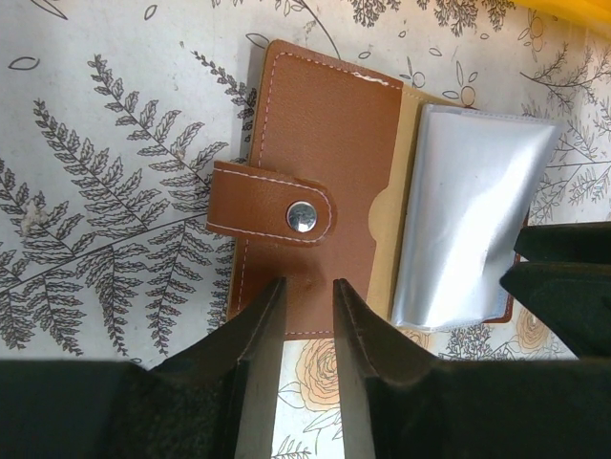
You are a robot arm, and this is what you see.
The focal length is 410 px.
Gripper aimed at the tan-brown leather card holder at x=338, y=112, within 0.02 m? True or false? false
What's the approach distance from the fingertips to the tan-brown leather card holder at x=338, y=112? 4.5 cm
